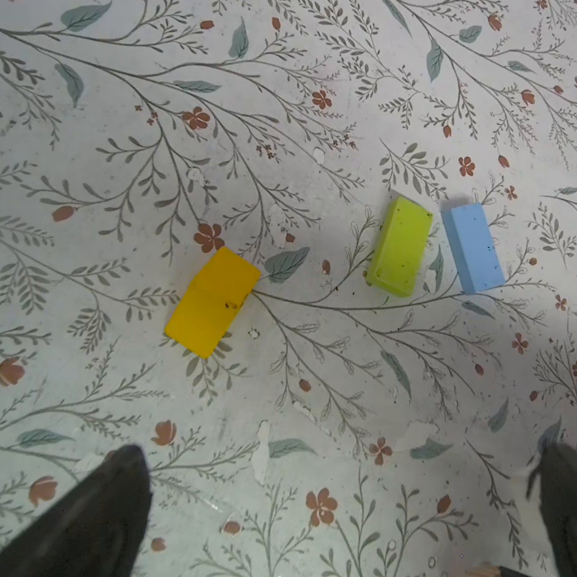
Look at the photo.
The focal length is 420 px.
1. Without touching the camera, which way should the green block at x=393, y=268 be moved sideways so that it's centred horizontally in the frame?
left
2. The green block at x=393, y=268 narrower than 1.5 cm? True or false?
false
3. Compared to the yellow block at x=225, y=280, is the green block at x=393, y=268 more to the left or to the right in this photo?
right
4. in this photo, which way does the light blue block at x=467, y=229 have to slide to end up at the yellow block at x=225, y=280: right or left?
left
5. Is the width of the yellow block at x=225, y=280 greater than 1 cm? True or false?
true
